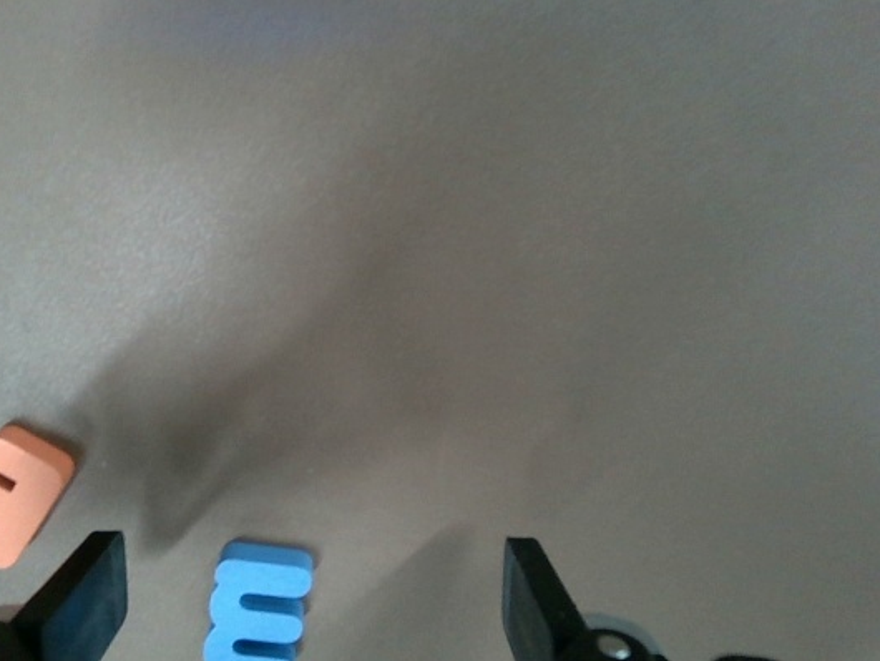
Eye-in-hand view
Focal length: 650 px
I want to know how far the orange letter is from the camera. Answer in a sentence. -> The picture puts the orange letter at a depth of 0.150 m.
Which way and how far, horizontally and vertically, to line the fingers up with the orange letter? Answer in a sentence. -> The horizontal and vertical correction to target the orange letter is 0.072 m left and 0.024 m up.
